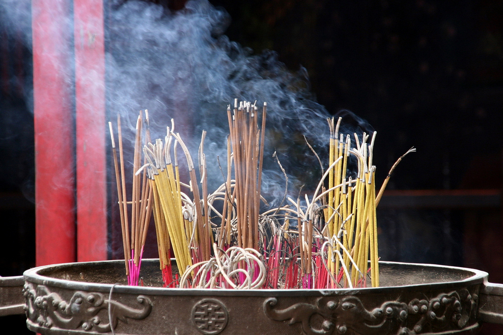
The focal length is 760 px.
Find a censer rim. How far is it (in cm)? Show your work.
Pixel: (157, 290)
Edge pixels: (26, 279), (484, 279)
Size in the image = 484 − 26 = 458 px
Real size ≈ 75.0 cm
Depth = focal length × real size ÷ size in the image = 760 × 75.0 ÷ 458 = 124.5 cm
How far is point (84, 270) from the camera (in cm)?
157.1
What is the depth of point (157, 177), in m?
1.398
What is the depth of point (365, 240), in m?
1.409
